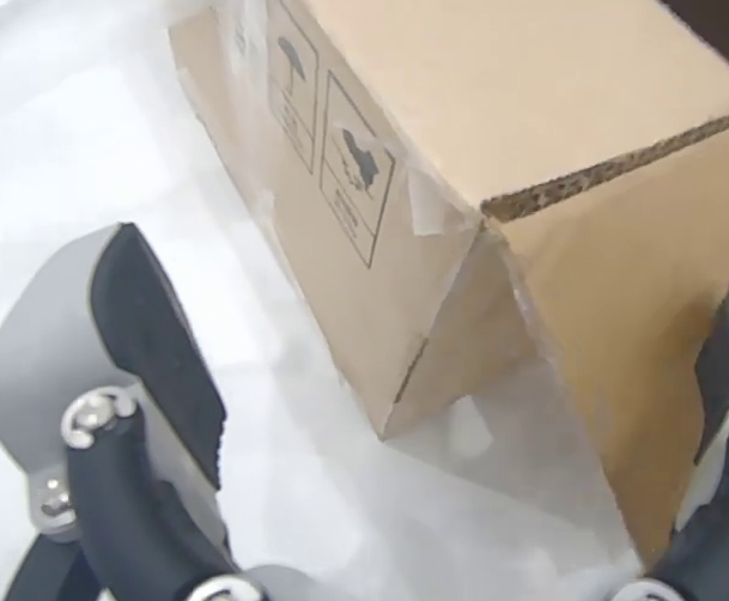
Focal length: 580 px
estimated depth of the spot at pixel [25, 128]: 31.0 centimetres.
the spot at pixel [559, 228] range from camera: 11.2 centimetres.
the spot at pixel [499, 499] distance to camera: 24.4 centimetres.
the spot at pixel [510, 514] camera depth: 24.2 centimetres.
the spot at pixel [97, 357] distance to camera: 9.0 centimetres.
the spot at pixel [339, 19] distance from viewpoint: 14.0 centimetres.
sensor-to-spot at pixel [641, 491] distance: 11.4 centimetres.
